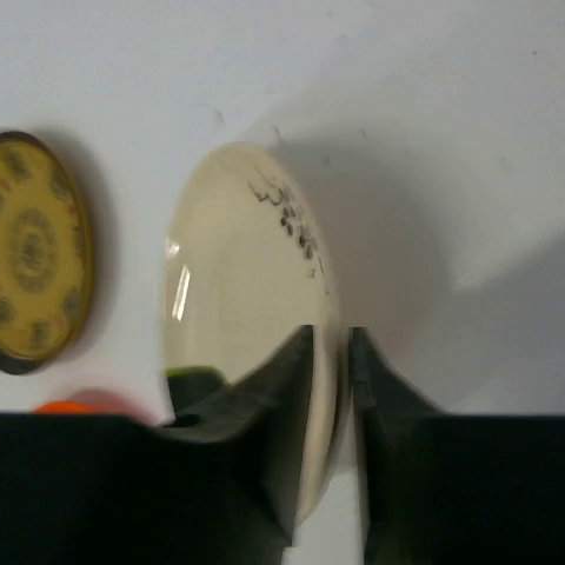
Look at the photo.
Best lateral move for the gripper to line up with the blotched cream plate near (248, 271): left.
The horizontal direction the gold-patterned plate near (26, 241) must move in the image to reach the blotched cream plate near (248, 271) is right.
